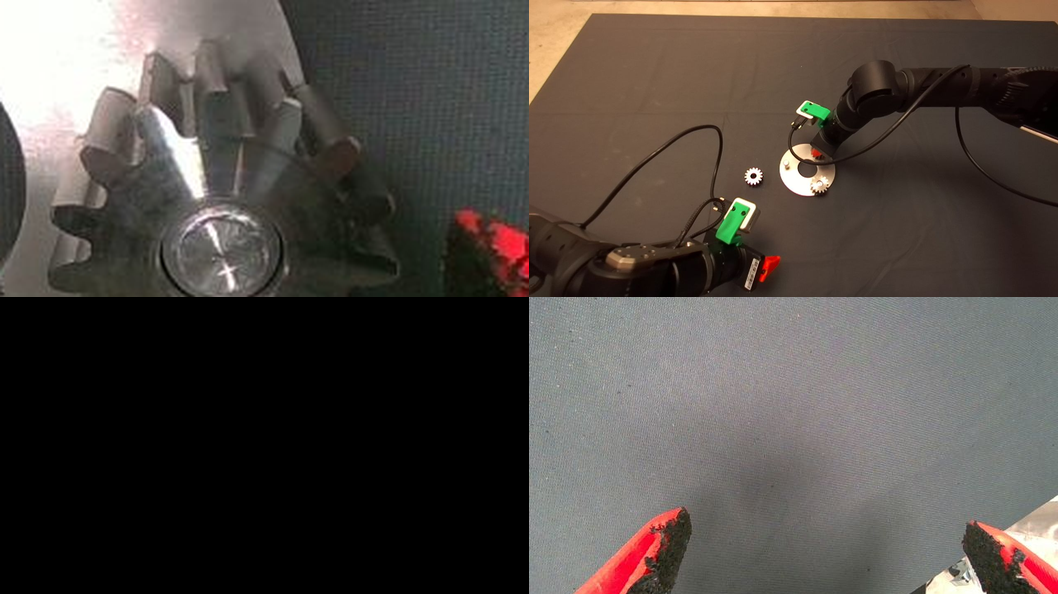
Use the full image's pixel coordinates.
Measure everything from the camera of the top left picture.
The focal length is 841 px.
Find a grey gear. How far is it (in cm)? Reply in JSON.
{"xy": [222, 250], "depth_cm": 9.3}
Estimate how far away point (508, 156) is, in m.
0.129
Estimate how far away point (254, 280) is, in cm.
9.4
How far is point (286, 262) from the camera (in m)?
0.093
